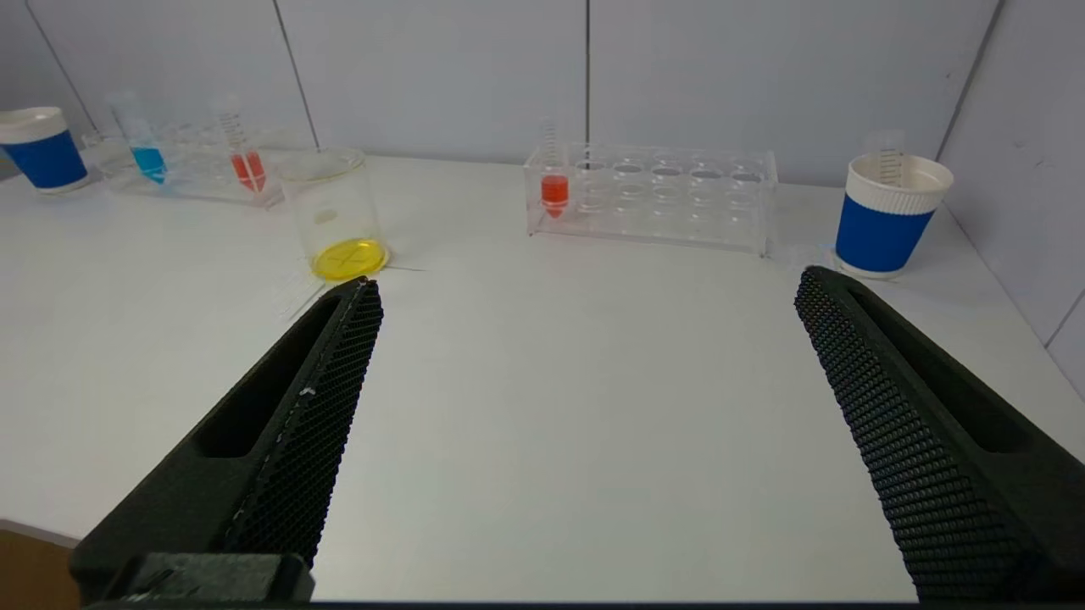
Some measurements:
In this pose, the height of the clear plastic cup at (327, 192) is 4.1 inches.
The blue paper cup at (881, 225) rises 3.5 inches from the table.
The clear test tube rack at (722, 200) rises 1.9 inches from the table.
